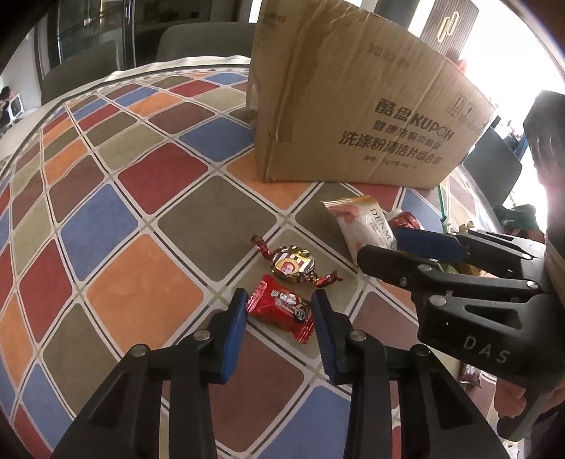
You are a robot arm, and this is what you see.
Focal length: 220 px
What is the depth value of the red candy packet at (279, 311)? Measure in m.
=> 0.114 m
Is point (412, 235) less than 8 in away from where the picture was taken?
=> yes
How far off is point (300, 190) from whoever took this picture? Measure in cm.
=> 18.1 cm
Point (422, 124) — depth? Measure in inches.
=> 5.2 in
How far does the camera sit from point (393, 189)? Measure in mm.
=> 211 mm
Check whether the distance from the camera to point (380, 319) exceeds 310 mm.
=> no
